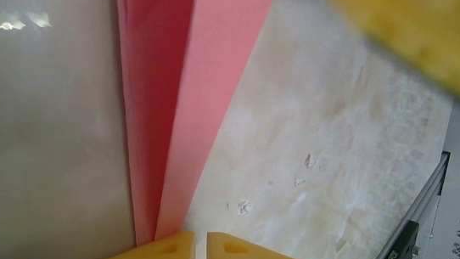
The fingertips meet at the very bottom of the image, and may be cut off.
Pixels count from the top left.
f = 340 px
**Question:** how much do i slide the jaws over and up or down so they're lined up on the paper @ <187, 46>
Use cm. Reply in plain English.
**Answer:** 0.3 cm left and 5.8 cm up, then it's aligned.

